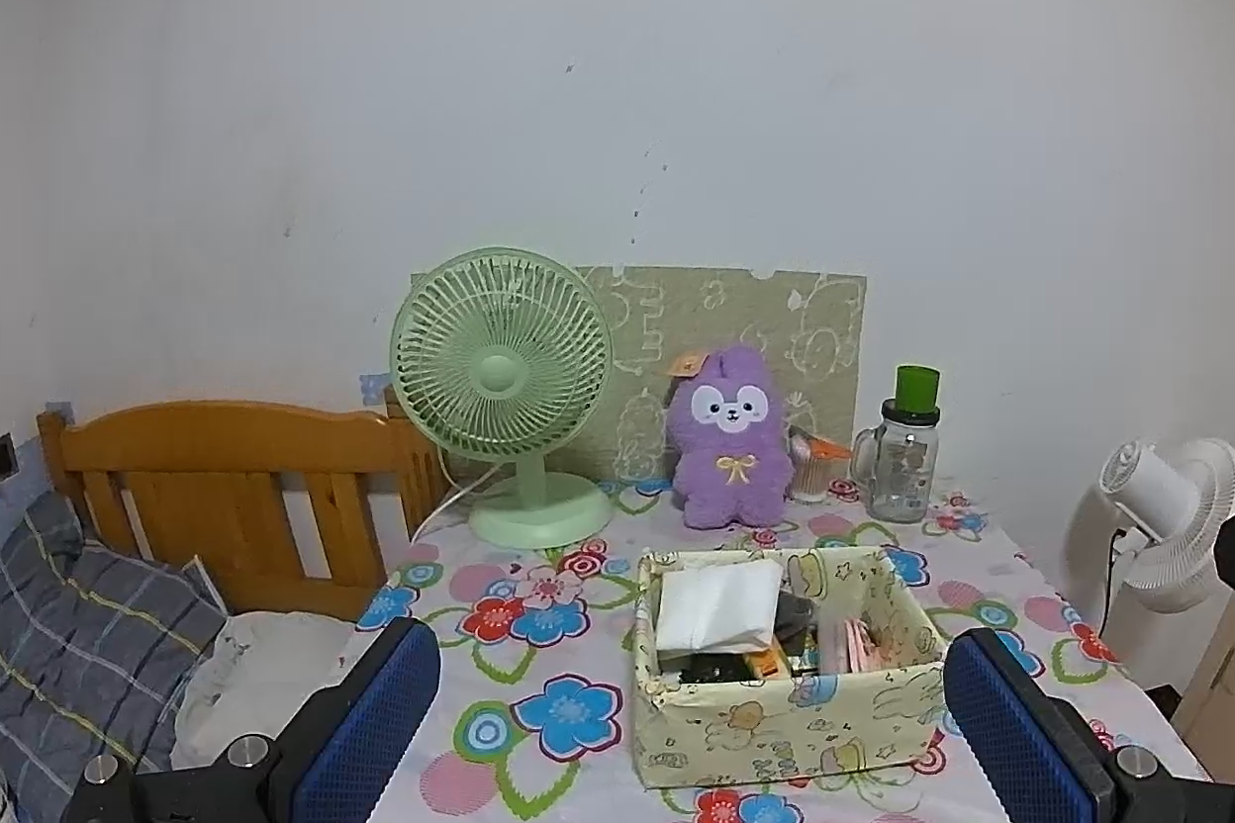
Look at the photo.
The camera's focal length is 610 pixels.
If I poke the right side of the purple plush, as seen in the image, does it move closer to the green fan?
yes

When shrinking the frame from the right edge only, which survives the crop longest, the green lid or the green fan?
the green fan

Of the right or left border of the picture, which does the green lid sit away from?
left

